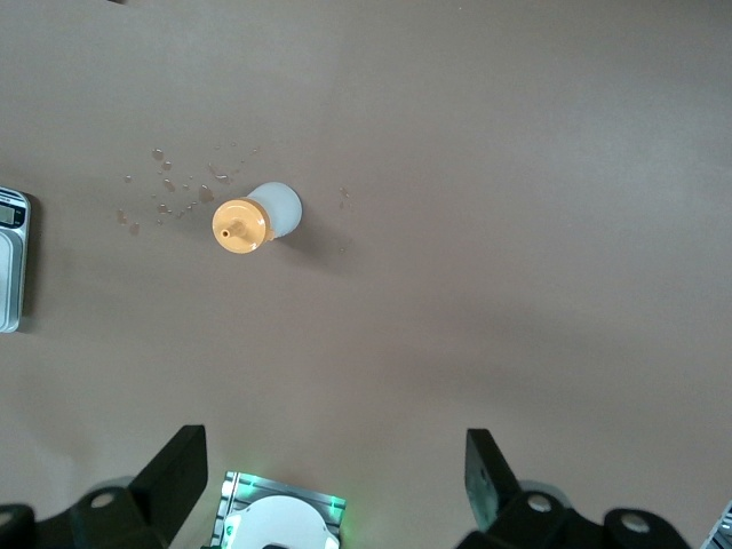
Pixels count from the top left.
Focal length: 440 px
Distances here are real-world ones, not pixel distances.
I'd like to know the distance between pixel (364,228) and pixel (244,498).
47.8 cm

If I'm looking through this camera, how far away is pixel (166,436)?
68.0 cm

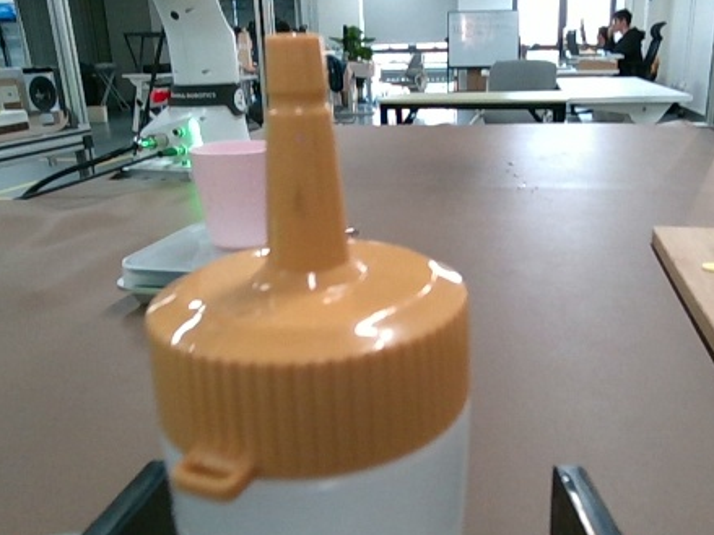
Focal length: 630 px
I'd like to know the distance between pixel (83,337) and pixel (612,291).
41.7 cm

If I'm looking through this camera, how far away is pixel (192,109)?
107.7 cm

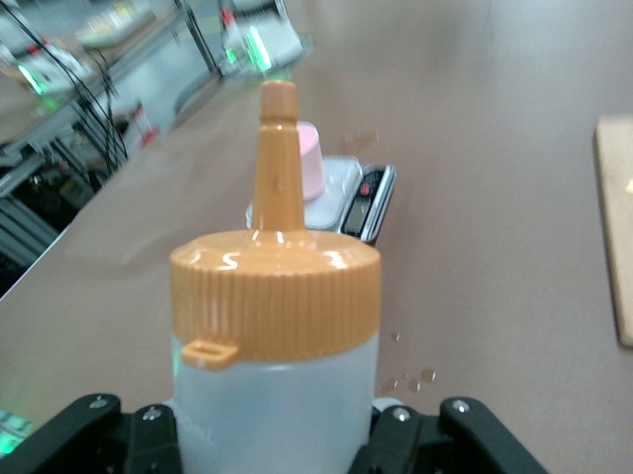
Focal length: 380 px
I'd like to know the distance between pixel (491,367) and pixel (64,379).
52.6 cm

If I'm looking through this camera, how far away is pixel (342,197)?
53.8 cm

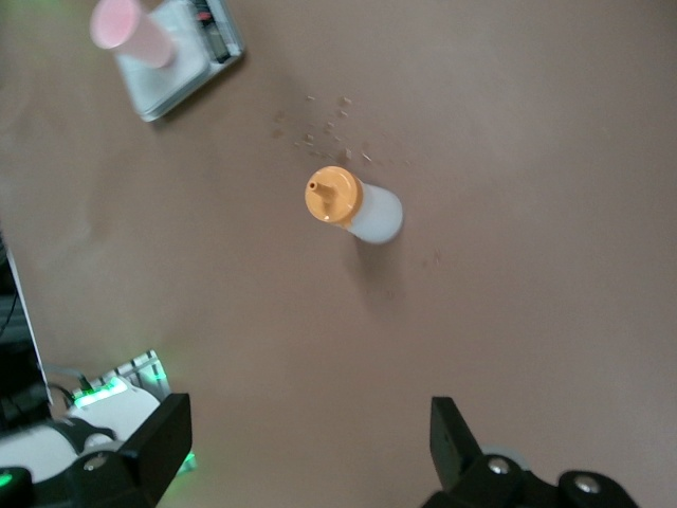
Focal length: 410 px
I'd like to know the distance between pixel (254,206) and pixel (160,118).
24.3 cm

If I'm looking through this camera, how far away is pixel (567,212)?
45.5 cm

